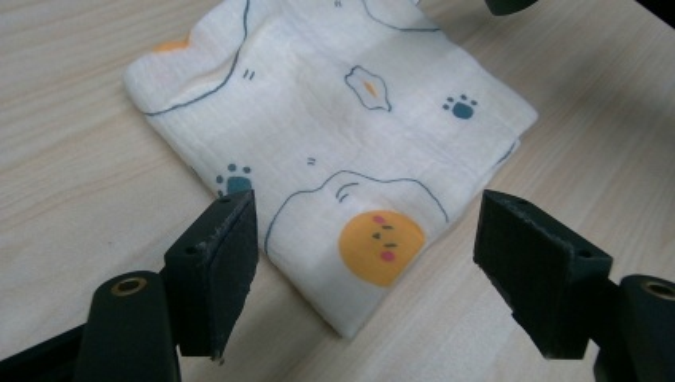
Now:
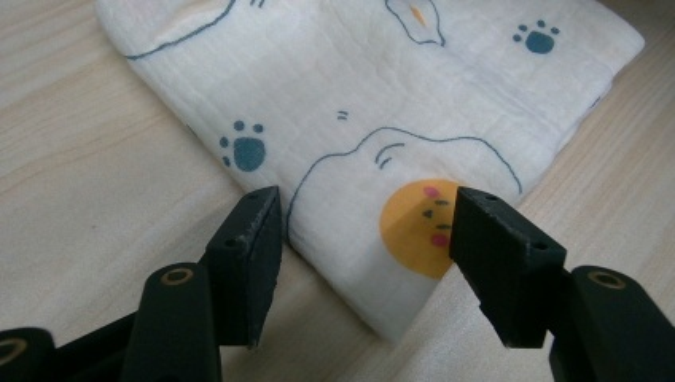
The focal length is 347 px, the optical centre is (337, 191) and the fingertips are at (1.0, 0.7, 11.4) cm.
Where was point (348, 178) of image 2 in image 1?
[314, 208]
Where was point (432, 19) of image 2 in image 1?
[381, 92]
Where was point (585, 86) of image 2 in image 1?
[495, 144]
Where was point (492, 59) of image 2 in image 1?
[427, 122]
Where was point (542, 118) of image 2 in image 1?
[463, 166]
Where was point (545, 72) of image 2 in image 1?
[466, 132]
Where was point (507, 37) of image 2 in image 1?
[438, 106]
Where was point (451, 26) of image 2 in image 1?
[396, 97]
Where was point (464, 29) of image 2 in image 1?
[406, 99]
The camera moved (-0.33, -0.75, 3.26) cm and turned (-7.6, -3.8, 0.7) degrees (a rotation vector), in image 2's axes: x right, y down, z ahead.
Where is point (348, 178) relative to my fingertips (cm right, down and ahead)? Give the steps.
In image 1: (314, 208)
Lens distortion: small
Corrected for the turn = (314, 208) rotated by (7.6, 3.8, -0.7) degrees = (337, 162)
Disparity in y = 162 - 178 = -16 px
Pixels from centre = 162 - 191 = -29 px
Depth = (focal length * move down - pixels from centre * move ahead) / disparity = (347 * (-0.75) - (-29) * 3.26) / (-16) = (-260.25 - (-94.54)) / (-16) = -165.71 / (-16) = 10.4 cm
Right of the camera = (x - centre x) * depth / focal length = (348 - 337) * 10.4 / 347 = 0.3 cm
Down from the camera = (y - centre y) * depth / focal length = (178 - 191) * 10.4 / 347 = -0.4 cm
From the fingertips = (right, down, depth) - fingertips = (0.3, -0.4, 10.4) - (1.0, 0.7, 11.4) = (-0.7, -1.1, -1.0) cm
If I closed now, would that point be between the fingertips? maybe
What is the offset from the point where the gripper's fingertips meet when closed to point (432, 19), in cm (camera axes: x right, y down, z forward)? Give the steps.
In image 1: (381, 92)
Lens distortion: small
Corrected for the turn = (381, 92) rotated by (7.6, 3.8, -0.7) degrees = (406, 38)
Disparity in x = 406 - 432 = -26 px
Pixels from centre = 406 - 337 = 69 px
Depth = (focal length * move right - pixels from centre * move ahead) / disparity = (347 * (-0.33) - 69 * 3.26) / (-26) = (-114.51 - 224.94) / (-26) = -339.45 / (-26) = 13.1 cm
Right of the camera = (x - centre x) * depth / focal length = (432 - 337) * 13.1 / 347 = 3.6 cm
Down from the camera = (y - centre y) * depth / focal length = (19 - 191) * 13.1 / 347 = -6.5 cm
From the fingertips = (right, down, depth) - fingertips = (3.6, -6.5, 13.1) - (1.0, 0.7, 11.4) = (2.6, -7.2, 1.7) cm
If I closed now, would that point be between the fingertips? no
